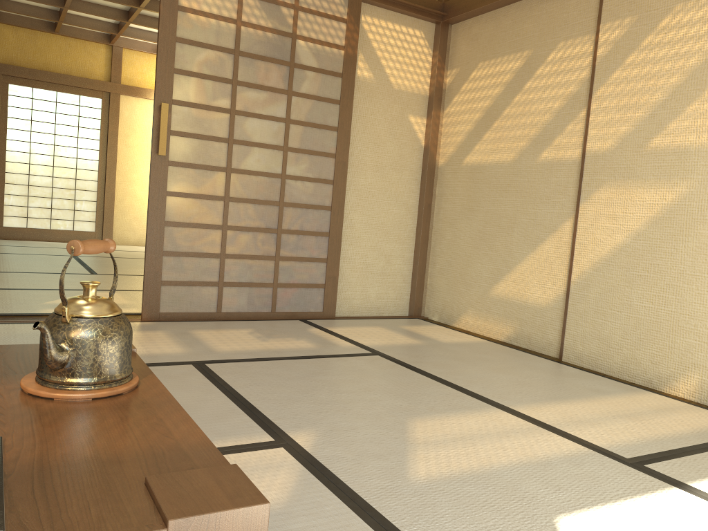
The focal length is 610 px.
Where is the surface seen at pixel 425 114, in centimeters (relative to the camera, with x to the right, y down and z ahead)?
(54, -115, 467)

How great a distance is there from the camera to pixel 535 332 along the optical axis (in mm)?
3807

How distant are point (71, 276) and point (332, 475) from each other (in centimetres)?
432

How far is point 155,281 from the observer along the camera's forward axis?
3.68 m

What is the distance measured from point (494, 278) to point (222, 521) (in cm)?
356

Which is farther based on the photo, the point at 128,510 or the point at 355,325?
the point at 355,325

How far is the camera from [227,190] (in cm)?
385

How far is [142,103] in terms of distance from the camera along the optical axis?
9212 millimetres

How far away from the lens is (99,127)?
8.96m

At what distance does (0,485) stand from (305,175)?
3450 mm

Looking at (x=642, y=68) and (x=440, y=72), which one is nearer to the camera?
(x=642, y=68)

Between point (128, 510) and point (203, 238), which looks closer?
point (128, 510)

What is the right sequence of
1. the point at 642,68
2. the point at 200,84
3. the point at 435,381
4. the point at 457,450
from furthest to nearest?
the point at 200,84
the point at 642,68
the point at 435,381
the point at 457,450

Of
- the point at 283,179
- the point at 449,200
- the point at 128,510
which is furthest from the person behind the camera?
the point at 449,200

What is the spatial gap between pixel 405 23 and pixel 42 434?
164 inches

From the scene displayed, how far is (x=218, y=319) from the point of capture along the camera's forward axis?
390cm

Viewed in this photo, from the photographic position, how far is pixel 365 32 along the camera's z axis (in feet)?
14.2

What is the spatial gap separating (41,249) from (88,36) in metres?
3.27

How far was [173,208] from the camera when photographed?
3.70m

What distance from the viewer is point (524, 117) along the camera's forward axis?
155 inches

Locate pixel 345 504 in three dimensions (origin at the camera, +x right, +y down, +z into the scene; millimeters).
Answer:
(-22, 604, 1550)

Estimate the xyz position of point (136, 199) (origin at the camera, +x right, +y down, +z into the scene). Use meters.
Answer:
(-3.31, -1.00, 9.33)

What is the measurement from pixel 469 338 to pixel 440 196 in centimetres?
120
